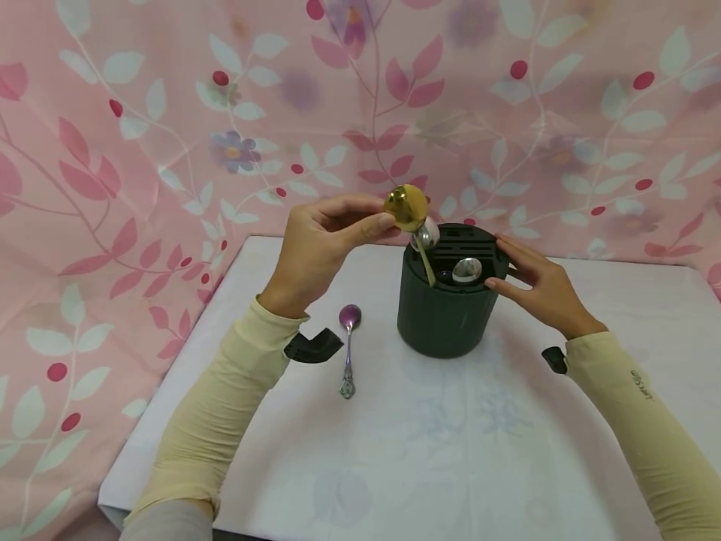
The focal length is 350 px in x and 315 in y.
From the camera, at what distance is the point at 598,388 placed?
395mm

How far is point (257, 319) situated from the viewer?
0.32 m

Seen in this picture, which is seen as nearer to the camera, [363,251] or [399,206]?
[399,206]

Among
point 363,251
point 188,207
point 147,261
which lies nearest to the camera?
point 147,261

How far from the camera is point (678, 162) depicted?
1.789 ft

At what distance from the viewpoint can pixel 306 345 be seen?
345 mm

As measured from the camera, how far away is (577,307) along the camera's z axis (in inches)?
16.72

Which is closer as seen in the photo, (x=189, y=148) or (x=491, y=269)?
(x=491, y=269)

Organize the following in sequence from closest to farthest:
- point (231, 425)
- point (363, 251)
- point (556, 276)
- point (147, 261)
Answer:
point (231, 425)
point (556, 276)
point (147, 261)
point (363, 251)

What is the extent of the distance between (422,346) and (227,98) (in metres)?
0.56

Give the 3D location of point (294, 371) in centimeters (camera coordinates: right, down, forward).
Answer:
(-11.2, 18.9, 59.8)

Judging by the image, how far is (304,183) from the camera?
28.52 inches

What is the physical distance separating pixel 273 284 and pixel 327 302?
0.40 meters

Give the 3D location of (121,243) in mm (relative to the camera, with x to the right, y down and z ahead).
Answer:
(-313, -40, 470)

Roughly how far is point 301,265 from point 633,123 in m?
0.55

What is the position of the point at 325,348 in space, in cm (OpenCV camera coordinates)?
(-3.4, 8.4, 34.5)

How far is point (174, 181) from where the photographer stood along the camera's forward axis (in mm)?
601

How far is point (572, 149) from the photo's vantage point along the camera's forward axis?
21.53 inches

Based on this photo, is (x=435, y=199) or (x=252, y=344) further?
(x=435, y=199)

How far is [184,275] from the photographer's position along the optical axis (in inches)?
25.13

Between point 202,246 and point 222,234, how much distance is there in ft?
0.23

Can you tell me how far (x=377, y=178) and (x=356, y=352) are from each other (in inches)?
14.08

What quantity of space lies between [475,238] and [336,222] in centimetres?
26.9
